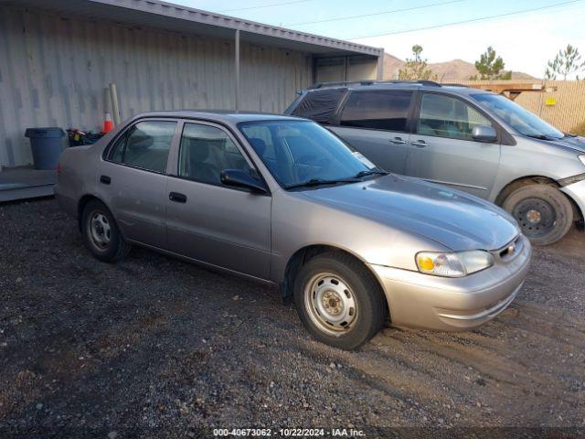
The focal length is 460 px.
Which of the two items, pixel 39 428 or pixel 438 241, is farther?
pixel 438 241

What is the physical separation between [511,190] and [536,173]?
0.37 m

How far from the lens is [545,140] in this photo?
5691 mm

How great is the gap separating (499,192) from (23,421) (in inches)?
217

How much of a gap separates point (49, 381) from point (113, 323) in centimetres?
78

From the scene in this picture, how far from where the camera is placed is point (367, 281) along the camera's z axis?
3.01 m

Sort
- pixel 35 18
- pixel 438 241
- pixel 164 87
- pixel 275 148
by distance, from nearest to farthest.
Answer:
pixel 438 241 < pixel 275 148 < pixel 35 18 < pixel 164 87

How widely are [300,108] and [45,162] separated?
5.32 meters

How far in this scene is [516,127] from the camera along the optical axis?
230 inches

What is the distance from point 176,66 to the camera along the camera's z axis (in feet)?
39.0

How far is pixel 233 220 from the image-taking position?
3.63m

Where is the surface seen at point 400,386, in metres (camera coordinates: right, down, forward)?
(0.68, 1.04, 2.88)

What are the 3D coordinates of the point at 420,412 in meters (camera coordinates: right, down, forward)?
(0.73, 1.10, 2.63)

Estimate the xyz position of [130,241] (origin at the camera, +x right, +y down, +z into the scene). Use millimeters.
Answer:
(-1609, 222, 4570)

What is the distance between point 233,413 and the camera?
102 inches

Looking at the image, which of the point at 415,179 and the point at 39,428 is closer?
the point at 39,428

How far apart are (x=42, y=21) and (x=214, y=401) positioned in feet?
30.7

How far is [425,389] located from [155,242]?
2.67 meters

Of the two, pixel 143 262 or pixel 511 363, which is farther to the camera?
pixel 143 262

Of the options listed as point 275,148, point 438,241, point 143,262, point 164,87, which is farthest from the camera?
point 164,87

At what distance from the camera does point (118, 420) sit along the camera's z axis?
2.52 metres

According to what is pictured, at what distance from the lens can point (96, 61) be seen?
10195 millimetres

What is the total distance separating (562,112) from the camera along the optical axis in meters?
21.2
